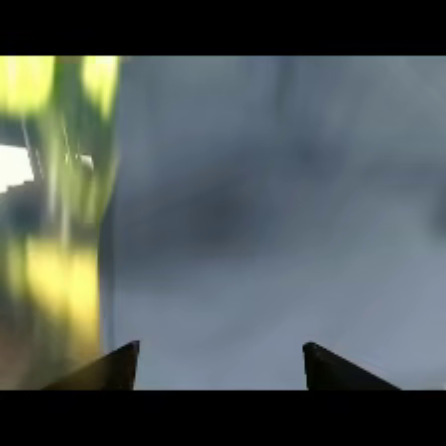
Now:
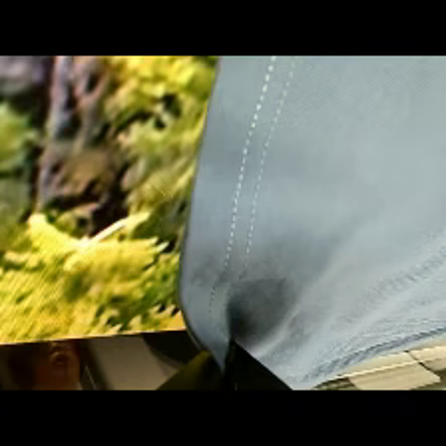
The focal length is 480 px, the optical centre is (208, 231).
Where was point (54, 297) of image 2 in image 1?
out of view
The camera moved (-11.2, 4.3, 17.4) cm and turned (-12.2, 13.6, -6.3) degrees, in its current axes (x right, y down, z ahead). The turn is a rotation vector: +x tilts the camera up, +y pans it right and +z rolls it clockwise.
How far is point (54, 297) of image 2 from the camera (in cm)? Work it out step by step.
In image 1: out of view, so can't triangulate
Depth ≈ 12.7 cm
